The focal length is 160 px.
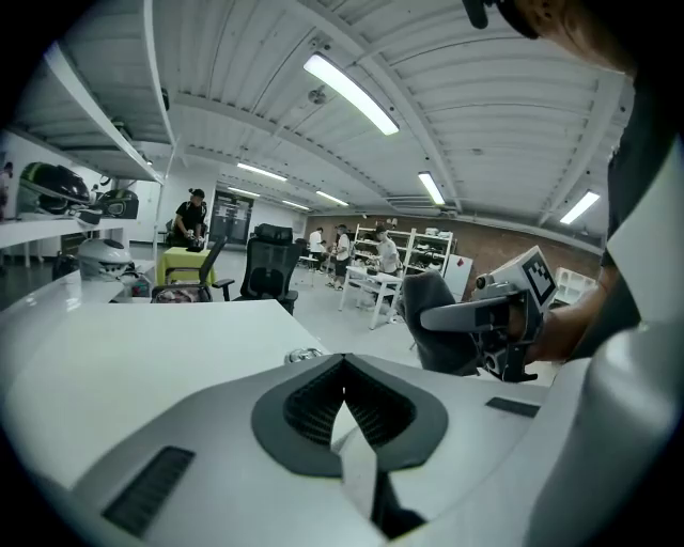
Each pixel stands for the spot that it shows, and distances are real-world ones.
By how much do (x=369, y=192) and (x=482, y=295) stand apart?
4.995m

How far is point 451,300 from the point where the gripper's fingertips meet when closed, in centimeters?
13.7

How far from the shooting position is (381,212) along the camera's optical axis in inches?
194.16

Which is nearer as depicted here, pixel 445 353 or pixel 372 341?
pixel 445 353

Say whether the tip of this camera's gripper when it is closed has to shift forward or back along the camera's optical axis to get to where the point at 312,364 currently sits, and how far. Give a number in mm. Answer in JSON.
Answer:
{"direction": "back", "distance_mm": 20}

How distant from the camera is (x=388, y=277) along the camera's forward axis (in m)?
2.397

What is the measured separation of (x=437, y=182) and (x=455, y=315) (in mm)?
3835

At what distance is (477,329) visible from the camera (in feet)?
0.434

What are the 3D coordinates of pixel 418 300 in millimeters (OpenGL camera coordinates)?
(85, -28, -166)

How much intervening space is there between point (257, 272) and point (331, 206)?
471.5 centimetres

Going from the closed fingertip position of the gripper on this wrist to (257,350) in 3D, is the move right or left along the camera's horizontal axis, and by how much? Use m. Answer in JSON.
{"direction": "left", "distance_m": 0.224}

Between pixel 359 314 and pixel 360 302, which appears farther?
pixel 360 302

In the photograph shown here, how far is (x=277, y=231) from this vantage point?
1.445 meters

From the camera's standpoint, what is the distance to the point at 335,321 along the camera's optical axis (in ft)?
7.728

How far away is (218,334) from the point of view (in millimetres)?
376

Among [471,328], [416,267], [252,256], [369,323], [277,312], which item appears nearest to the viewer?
[471,328]

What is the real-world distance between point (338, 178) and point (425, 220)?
2712 millimetres

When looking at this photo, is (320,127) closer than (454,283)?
Yes

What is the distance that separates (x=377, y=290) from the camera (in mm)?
2321

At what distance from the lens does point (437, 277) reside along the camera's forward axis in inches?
6.71

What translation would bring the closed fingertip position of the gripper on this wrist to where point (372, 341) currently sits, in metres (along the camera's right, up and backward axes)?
(0.399, -0.807, -1.873)

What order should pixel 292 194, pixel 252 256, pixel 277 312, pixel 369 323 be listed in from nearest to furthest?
pixel 277 312 → pixel 252 256 → pixel 369 323 → pixel 292 194

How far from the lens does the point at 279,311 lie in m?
0.615

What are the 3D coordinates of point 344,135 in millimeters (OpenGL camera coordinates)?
(63, 2323, -2192)

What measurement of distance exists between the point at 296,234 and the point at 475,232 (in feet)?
17.698

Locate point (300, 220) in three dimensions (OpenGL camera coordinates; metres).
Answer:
(-1.409, 1.916, -5.450)

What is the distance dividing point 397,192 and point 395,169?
1.144 metres
